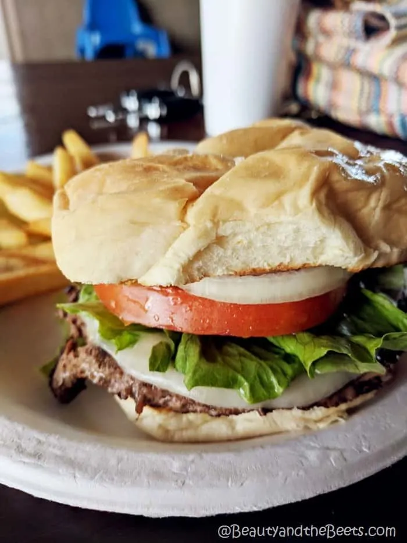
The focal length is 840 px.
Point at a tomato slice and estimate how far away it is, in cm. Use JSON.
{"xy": [213, 311], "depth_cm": 27.5}
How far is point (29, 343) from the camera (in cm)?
34.7
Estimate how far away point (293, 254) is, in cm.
26.2
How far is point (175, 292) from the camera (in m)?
0.276
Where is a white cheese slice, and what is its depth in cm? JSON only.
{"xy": [211, 395], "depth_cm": 27.8}
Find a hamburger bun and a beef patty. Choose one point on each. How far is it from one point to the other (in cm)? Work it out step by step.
Hamburger bun: at (235, 423), depth ~ 27.9 cm
Beef patty: at (142, 393), depth ~ 28.0 cm
Offset in the image plane ~ 3.2 cm
Depth offset = 28.0 - 27.9 = 0.1 cm
Distance = sqrt(offset in the image plane**2 + depth offset**2) = sqrt(3.2**2 + 0.1**2) = 3.2 cm
